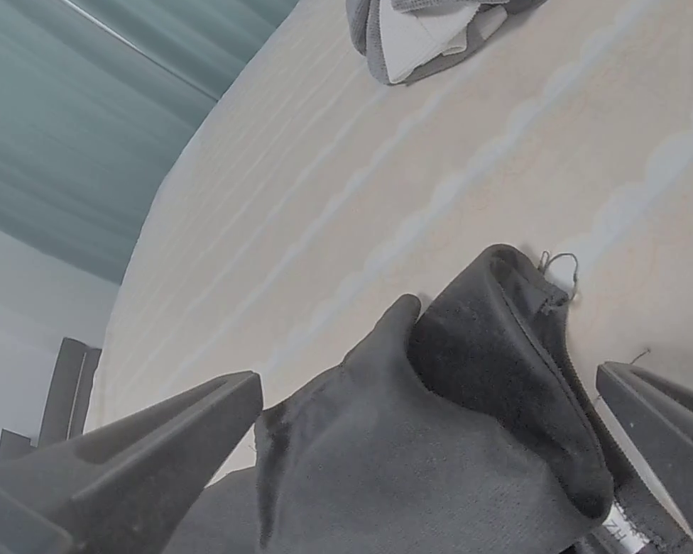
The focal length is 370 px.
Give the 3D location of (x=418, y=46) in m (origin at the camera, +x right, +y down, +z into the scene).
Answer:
(0.046, -0.158, 0.217)

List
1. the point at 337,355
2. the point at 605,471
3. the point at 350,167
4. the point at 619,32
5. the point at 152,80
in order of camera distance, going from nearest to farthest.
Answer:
1. the point at 605,471
2. the point at 619,32
3. the point at 337,355
4. the point at 350,167
5. the point at 152,80

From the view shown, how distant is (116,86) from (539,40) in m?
1.785

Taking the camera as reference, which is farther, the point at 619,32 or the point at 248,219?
the point at 248,219

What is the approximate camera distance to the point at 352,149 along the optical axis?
289 millimetres

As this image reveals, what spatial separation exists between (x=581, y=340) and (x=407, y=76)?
0.222m

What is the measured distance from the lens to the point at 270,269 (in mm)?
328

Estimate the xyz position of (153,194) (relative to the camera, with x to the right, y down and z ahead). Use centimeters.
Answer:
(-104.2, -39.7, 186.7)

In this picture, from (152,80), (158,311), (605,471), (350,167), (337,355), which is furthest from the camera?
(152,80)

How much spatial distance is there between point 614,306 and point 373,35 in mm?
281

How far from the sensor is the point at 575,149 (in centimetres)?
13.6

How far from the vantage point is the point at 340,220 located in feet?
0.871

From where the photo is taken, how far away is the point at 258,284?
13.33 inches

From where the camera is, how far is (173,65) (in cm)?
133.3

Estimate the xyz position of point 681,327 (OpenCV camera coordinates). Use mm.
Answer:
(106, 23, 90)

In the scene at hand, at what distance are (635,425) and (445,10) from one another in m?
0.236

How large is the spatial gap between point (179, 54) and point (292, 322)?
152.6 centimetres

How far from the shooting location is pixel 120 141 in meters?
1.589

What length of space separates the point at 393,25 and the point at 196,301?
40.2 centimetres

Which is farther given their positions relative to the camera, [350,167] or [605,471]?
[350,167]

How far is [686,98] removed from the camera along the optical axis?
9.6 cm

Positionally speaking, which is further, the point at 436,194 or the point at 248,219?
the point at 248,219

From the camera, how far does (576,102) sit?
5.49 inches
